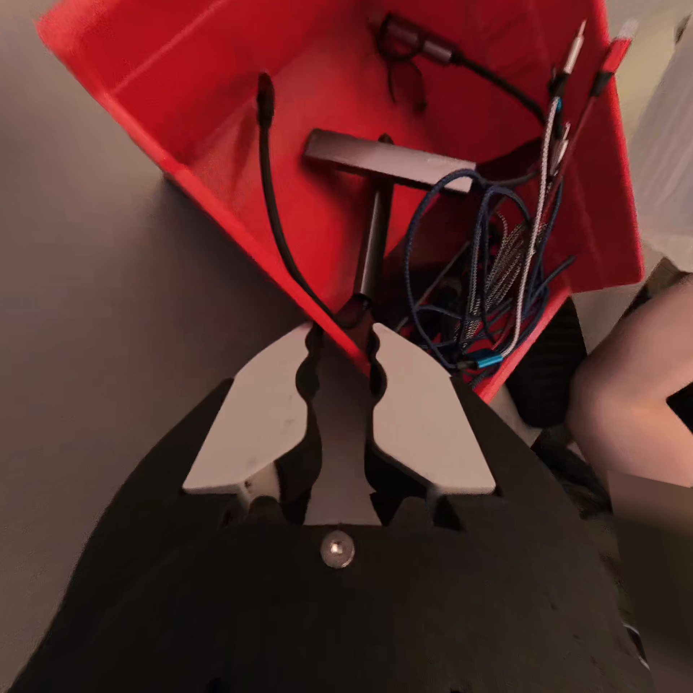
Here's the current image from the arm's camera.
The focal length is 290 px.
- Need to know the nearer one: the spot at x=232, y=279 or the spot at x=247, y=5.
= spot at x=247, y=5
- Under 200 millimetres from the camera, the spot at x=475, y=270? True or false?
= true
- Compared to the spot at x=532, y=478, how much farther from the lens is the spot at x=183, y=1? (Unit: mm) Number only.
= 23
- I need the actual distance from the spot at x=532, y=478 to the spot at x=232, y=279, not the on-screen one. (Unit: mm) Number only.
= 185
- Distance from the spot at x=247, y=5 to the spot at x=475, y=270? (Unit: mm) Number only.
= 145
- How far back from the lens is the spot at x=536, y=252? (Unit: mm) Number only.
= 208
